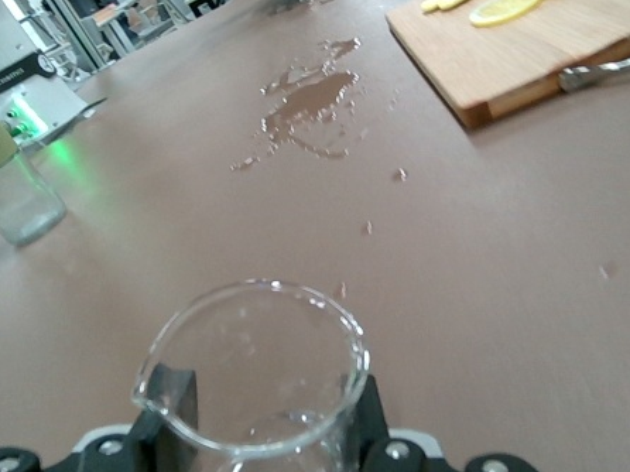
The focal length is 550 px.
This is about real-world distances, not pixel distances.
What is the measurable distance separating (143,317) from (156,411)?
23.0 centimetres

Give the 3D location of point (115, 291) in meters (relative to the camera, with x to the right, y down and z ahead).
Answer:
(-0.146, 0.040, 0.398)

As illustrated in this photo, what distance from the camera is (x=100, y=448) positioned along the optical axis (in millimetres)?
119

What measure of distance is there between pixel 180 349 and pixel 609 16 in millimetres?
359

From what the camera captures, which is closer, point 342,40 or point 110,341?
point 110,341

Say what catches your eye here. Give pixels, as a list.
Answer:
- beaker (254, 358)

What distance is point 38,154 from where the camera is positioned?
98.1cm

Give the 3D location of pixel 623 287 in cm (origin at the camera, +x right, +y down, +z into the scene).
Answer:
(11.6, 1.9, 20.6)

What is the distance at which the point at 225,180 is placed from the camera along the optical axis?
1.555 feet

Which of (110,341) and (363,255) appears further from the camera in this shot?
(110,341)

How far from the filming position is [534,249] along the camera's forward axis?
24.3 centimetres

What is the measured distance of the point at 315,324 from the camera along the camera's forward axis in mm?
155

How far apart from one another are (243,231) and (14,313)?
0.221 meters

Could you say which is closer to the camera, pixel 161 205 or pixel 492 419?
pixel 492 419

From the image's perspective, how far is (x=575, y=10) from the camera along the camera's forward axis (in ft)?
1.270

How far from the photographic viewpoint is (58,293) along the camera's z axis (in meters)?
0.443

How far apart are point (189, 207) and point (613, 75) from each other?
12.84 inches

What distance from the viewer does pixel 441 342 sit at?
8.88 inches
